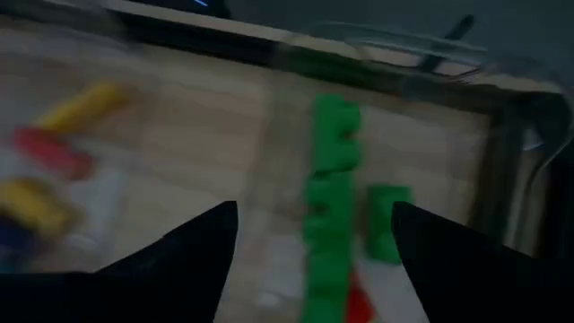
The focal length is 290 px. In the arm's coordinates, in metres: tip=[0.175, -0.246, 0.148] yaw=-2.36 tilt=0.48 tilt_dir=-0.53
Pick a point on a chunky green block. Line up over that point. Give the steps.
Chunky green block: at (383, 194)
Where the gripper would land: (323, 202)
Error right in the image ≈ 0.047 m
Error up in the image ≈ 0.007 m
Image right, in the arm's axes = (cos(yaw), sin(yaw)) = (cos(-2.36), sin(-2.36)) = (-0.710, -0.704)
Image up, in the arm's axes = (-sin(yaw), cos(yaw)) = (0.704, -0.710)
Move = error right × image right + error up × image up = 0.047 × (-0.710, -0.704) + 0.007 × (0.704, -0.710) = (-0.028, -0.038) m
New position = tip + move = (0.175, -0.246) + (-0.028, -0.038) = (0.147, -0.284) m
Length of the move = √((-0.028)² + (-0.038)²) = 0.047 m
Lined up before the move (within 0.02 m)? 0.047 ≥ 0.02, so no
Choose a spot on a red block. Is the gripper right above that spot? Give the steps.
Red block: at (37, 143)
Where the gripper would land: (323, 202)
Error right in the image ≈ -0.276 m
Error up in the image ≈ 0.053 m
Image right, in the arm's axes = (cos(yaw), sin(yaw)) = (cos(-2.36), sin(-2.36)) = (-0.710, -0.704)
Image up, in the arm's axes = (-sin(yaw), cos(yaw)) = (0.704, -0.710)
Move = error right × image right + error up × image up = -0.276 × (-0.710, -0.704) + 0.053 × (0.704, -0.710) = (0.233, 0.157) m
New position = tip + move = (0.175, -0.246) + (0.233, 0.157) = (0.408, -0.089) m
Length of the move = √(0.233² + 0.157²) = 0.281 m
Lined up (within 0.02 m)? 0.281 ≥ 0.02, so no
